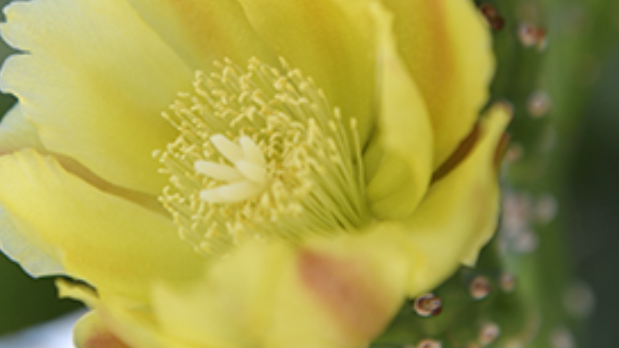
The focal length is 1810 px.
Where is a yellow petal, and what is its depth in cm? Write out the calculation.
Position in the image: (285, 308)
Edges: (158, 319), (401, 296)
Apparent size = √((401 - 158)² + (319 - 296)²) = 244 px
True size ≈ 2.9 cm
Depth = focal length · true size / apparent size = 1810 · 2.9 / 244 = 21.5 cm
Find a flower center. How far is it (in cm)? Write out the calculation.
Position in the image: (260, 160)
Edges: (158, 151), (362, 178)
Apparent size = √((362 - 158)² + (178 - 151)²) = 206 px
True size ≈ 2.9 cm
Depth = focal length · true size / apparent size = 1810 · 2.9 / 206 = 25.5 cm
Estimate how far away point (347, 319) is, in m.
0.211
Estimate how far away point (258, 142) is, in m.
0.255
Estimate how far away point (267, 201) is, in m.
0.246
